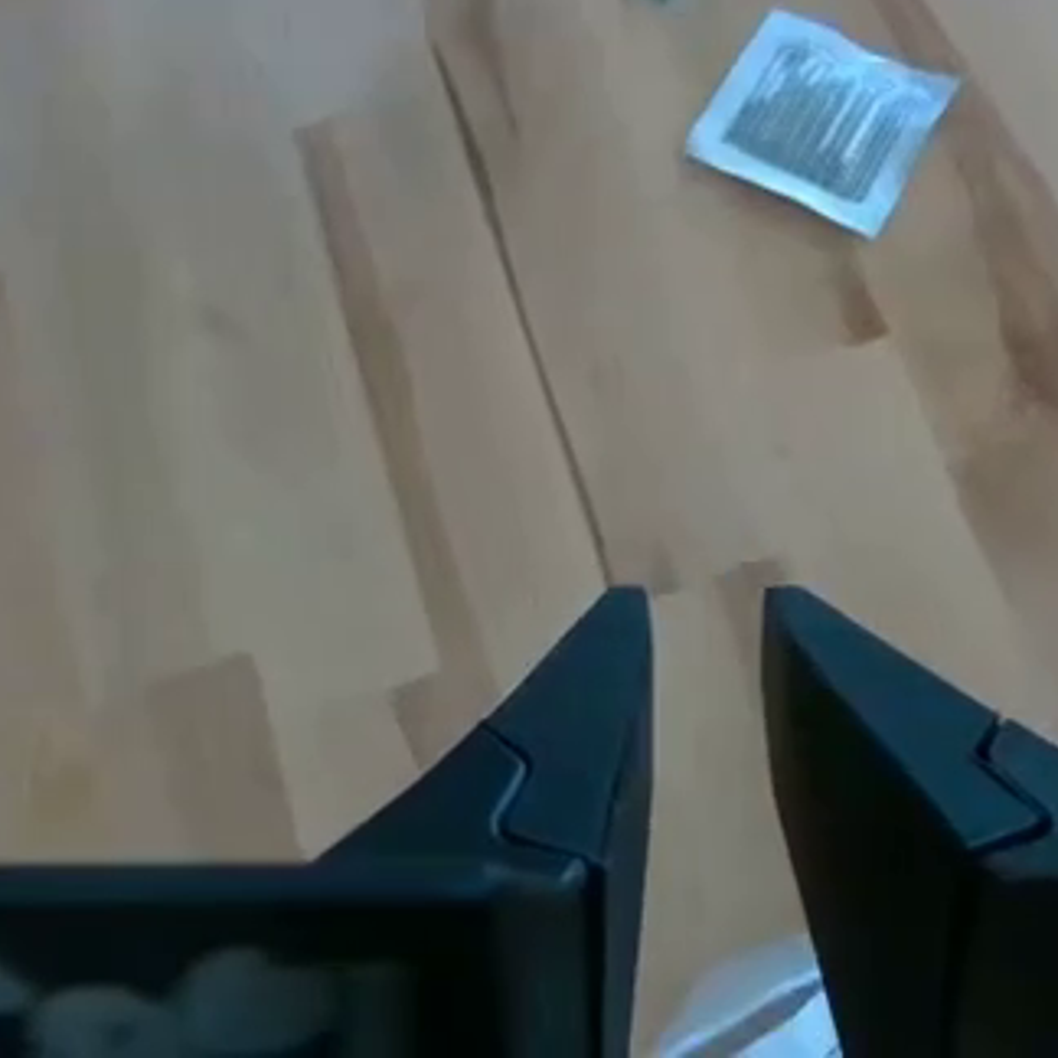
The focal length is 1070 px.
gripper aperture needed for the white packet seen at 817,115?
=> 0.055 m.
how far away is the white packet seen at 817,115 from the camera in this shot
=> 0.284 m.
